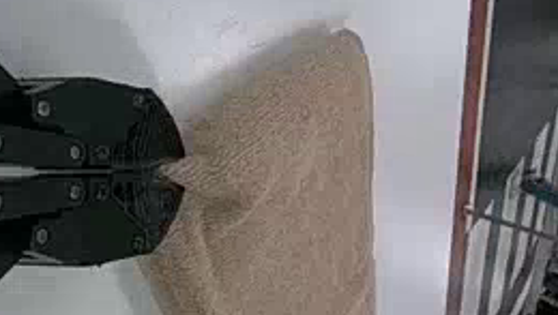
Question: So which is further, point (385, 35) or the towel located at (290, 196)? Answer in a sentence.
Answer: Point (385, 35) is further away.

Question: So which is further, point (292, 226) or point (509, 189)? Answer in a sentence.
Answer: Point (509, 189) is further away.

Question: So which is further, point (531, 16) or point (550, 52)? Answer in a sentence.
Answer: Point (550, 52) is further away.

